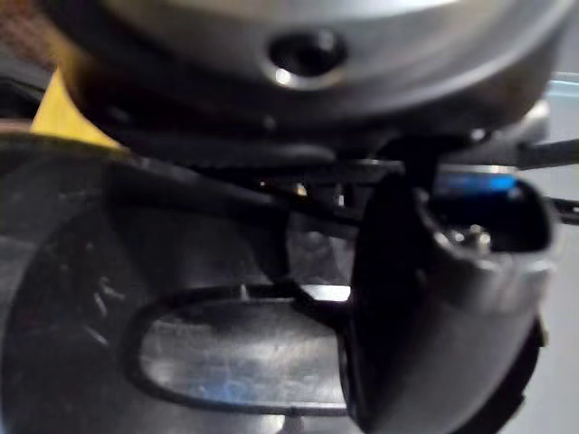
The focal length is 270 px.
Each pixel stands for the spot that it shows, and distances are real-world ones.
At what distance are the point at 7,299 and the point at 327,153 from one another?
0.10m

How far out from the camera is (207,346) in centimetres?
10.9

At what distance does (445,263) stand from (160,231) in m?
0.10

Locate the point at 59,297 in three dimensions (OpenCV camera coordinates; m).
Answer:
(-0.079, 0.021, 0.087)

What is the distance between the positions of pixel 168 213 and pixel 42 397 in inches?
2.75

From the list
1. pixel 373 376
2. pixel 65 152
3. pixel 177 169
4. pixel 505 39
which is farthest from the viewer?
pixel 177 169

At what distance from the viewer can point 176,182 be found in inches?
4.12

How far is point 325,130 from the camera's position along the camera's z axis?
48mm

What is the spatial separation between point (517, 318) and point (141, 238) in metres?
0.12

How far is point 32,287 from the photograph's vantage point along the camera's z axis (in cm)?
8.2

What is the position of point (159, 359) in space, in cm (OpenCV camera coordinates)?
(-5.3, 4.7, 10.1)

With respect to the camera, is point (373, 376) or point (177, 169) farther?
point (177, 169)

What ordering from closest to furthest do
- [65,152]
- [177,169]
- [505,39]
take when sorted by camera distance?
[505,39] < [65,152] < [177,169]

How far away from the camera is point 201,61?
0.137 feet

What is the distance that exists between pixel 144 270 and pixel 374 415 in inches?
3.80

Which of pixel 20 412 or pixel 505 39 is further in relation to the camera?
pixel 20 412

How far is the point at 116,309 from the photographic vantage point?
0.323 feet

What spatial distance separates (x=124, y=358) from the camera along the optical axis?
3.81 inches

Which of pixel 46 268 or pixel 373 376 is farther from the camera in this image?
pixel 46 268

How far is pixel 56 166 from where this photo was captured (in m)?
0.08

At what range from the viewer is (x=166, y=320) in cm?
10.5

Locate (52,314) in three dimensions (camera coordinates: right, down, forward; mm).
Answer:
(-79, 26, 85)

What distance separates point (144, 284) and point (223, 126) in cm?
8.7
